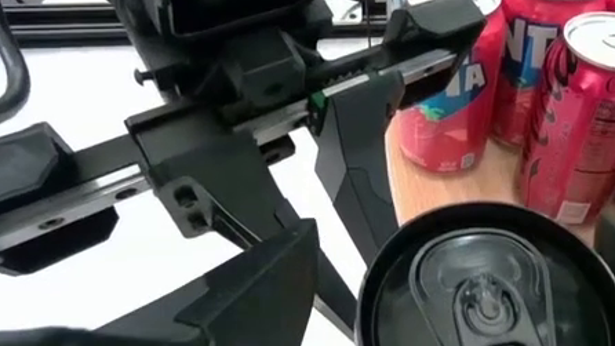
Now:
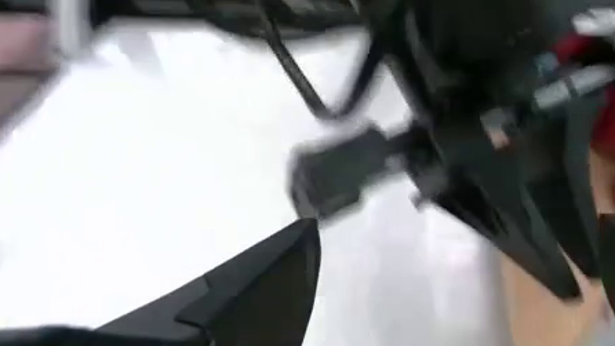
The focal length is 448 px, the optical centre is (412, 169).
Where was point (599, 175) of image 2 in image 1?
[499, 169]
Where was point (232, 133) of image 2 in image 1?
hidden
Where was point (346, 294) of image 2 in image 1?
hidden
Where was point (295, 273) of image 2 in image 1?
on the gripper
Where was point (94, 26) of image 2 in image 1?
out of view
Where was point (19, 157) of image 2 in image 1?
out of view
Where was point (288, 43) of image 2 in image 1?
hidden
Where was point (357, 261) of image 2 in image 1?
hidden
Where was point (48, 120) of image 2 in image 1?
out of view
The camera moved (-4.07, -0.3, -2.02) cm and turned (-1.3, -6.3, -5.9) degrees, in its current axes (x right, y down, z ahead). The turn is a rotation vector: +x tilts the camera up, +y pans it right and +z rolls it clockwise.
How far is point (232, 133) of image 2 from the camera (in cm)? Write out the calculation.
Same point in image 1: hidden, so can't triangulate
Depth ≈ 44.0 cm
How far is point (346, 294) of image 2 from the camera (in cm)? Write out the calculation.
Same point in image 1: hidden, so can't triangulate
Depth ≈ 32.3 cm
